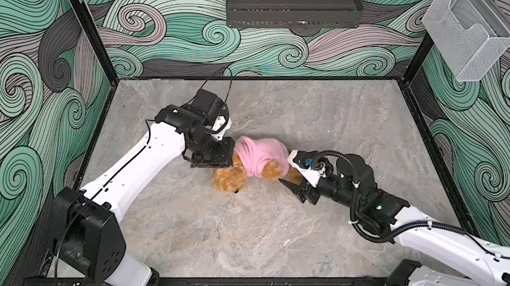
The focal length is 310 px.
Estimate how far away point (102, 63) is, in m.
1.181
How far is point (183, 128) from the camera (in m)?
0.556
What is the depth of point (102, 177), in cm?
46.8
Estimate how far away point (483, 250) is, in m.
0.465
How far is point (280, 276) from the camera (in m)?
0.783
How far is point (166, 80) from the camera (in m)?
1.238
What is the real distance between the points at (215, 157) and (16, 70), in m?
0.533
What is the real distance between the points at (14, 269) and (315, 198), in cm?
74.3
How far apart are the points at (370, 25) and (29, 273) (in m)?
1.266
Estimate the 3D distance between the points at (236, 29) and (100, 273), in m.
0.859
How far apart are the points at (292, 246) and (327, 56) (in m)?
0.704
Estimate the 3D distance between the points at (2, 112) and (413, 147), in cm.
117.1
